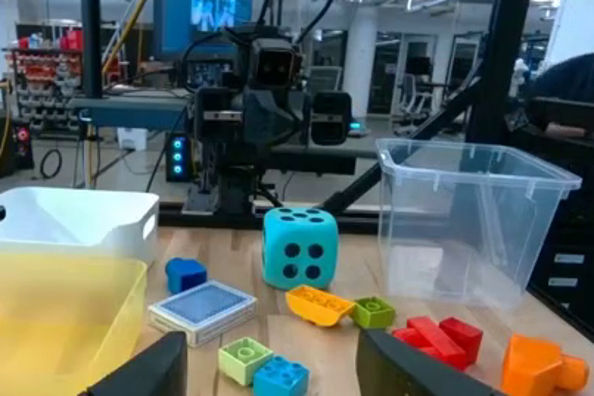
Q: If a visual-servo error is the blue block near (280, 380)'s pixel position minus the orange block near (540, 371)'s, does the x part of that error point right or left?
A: left
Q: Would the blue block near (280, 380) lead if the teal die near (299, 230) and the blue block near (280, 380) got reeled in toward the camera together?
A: yes
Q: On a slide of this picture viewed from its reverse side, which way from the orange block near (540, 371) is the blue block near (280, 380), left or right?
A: right
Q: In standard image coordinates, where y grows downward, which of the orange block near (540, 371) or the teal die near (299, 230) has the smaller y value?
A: the teal die
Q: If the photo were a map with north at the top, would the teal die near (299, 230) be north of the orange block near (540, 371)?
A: yes
